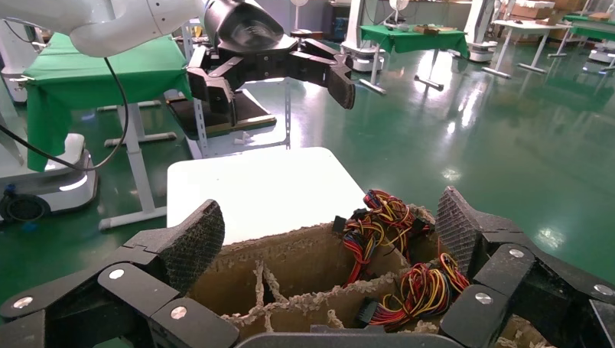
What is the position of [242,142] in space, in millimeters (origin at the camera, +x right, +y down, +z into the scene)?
(-355, -170, 1811)

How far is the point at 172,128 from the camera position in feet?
8.72

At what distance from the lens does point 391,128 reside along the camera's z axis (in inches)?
121.09

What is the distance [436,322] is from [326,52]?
0.35 metres

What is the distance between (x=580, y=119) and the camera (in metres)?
3.51

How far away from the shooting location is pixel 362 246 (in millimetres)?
475

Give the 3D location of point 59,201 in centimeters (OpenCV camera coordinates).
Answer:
(-128.6, 14.3, 170.8)

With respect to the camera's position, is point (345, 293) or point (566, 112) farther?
point (566, 112)

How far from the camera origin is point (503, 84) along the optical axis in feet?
14.36

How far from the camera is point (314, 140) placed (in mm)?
2783

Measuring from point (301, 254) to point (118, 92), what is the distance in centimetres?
119.7

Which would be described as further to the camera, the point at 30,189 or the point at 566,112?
the point at 566,112

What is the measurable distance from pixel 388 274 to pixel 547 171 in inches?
108.86

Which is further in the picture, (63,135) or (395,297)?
(63,135)

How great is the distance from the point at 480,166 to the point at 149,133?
259.0 cm

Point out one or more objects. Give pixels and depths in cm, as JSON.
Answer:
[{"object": "white tabletop", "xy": [263, 187], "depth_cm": 100.4}]

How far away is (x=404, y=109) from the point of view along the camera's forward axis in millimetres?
3476

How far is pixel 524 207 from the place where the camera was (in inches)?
85.94
